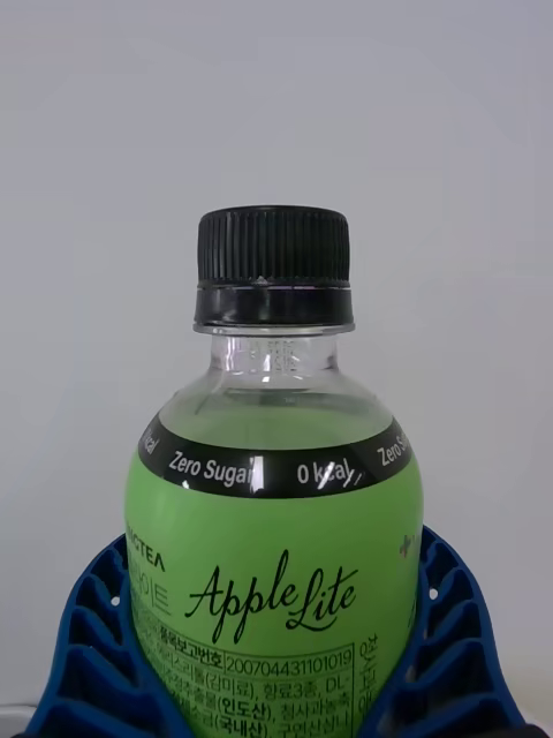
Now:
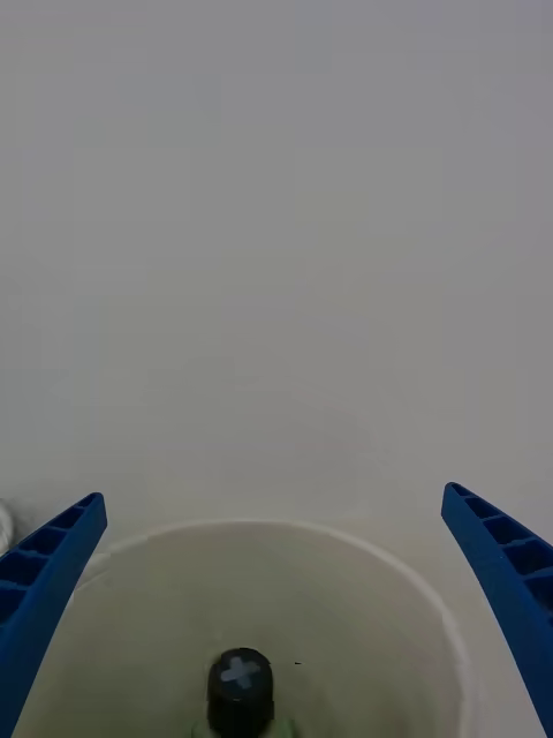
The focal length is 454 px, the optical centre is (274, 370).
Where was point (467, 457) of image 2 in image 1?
out of view
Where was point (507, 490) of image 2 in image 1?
out of view
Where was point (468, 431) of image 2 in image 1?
out of view
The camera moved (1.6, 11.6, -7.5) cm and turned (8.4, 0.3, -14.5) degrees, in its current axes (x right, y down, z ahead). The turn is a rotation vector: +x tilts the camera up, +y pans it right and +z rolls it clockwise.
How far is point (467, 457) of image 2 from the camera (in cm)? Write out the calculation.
In image 1: out of view, so can't triangulate
Depth ≈ 28.2 cm
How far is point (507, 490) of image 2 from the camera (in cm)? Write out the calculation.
In image 1: out of view, so can't triangulate
Depth ≈ 28.2 cm
